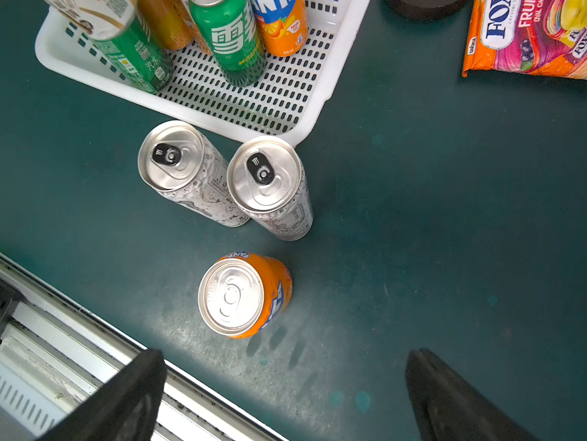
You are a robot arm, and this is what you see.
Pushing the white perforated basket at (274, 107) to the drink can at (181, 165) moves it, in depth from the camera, closer
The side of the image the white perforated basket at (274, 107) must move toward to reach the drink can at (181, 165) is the left.
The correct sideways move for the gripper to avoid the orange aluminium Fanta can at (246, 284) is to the right.
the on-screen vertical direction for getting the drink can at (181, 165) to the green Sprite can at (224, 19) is up
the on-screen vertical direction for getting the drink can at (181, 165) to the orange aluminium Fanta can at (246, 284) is down
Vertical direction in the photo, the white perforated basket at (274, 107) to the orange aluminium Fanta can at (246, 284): down.
